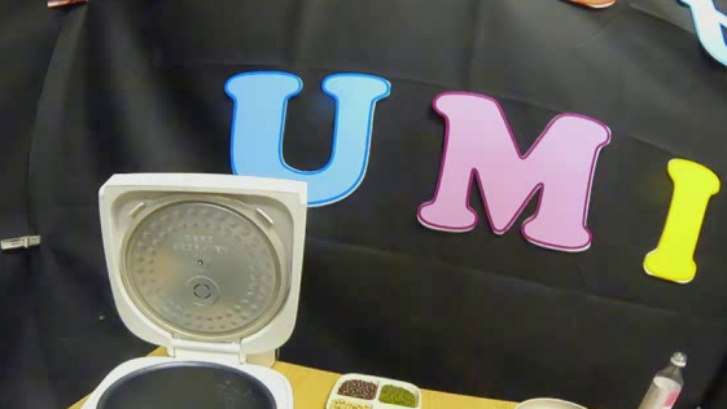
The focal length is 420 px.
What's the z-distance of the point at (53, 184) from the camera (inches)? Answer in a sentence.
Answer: The distance between the lens and the point at (53, 184) is 31.9 in.
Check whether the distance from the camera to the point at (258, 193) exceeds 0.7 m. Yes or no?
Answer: No
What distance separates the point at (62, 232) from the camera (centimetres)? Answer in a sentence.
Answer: From the lens, the point at (62, 232) is about 82.4 cm away.
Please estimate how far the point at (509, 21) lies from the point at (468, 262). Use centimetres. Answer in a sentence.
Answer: A string stretched from the point at (509, 21) to the point at (468, 262) would measure 56.6 cm.
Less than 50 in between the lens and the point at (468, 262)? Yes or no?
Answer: Yes
